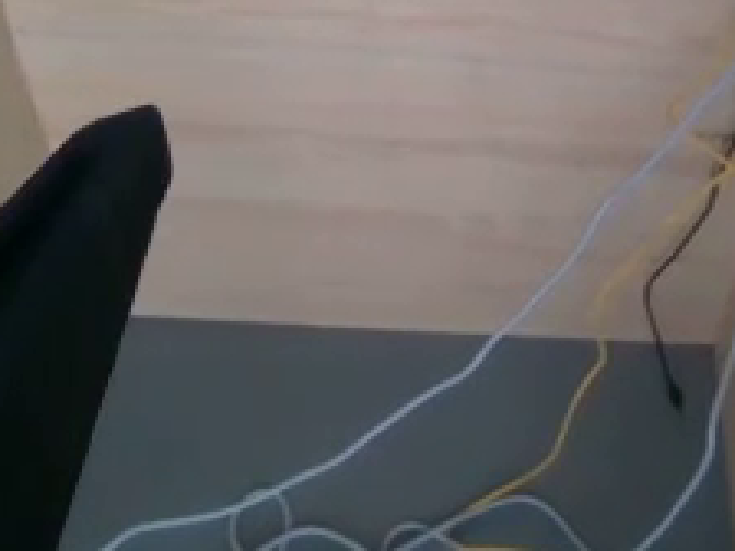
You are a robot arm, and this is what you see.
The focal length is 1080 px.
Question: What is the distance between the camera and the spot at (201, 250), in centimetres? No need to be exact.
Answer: 129 cm

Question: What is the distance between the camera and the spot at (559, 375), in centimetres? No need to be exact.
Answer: 130 cm

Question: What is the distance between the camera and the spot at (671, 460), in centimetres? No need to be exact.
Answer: 123 cm

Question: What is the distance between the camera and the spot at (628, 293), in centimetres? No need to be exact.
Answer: 125 cm

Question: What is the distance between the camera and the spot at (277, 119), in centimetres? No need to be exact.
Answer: 111 cm

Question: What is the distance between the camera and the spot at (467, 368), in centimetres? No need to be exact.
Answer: 131 cm

